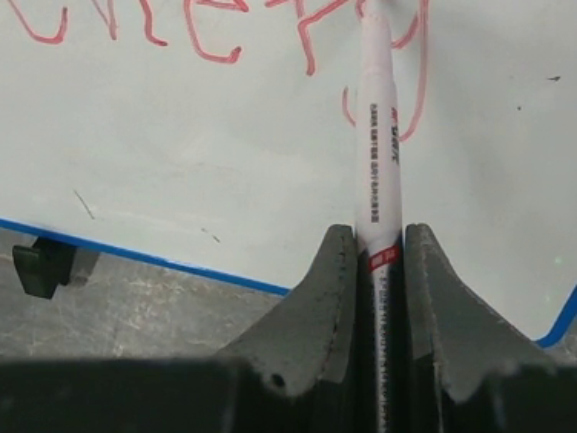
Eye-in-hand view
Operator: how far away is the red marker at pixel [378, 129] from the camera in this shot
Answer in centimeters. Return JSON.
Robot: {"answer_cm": 14.9}
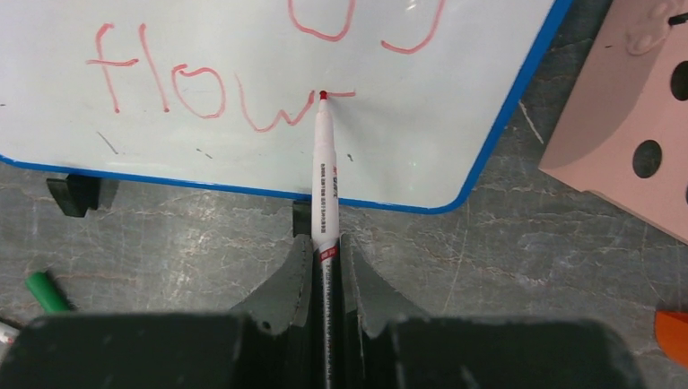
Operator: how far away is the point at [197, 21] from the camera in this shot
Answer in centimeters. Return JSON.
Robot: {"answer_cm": 15.8}
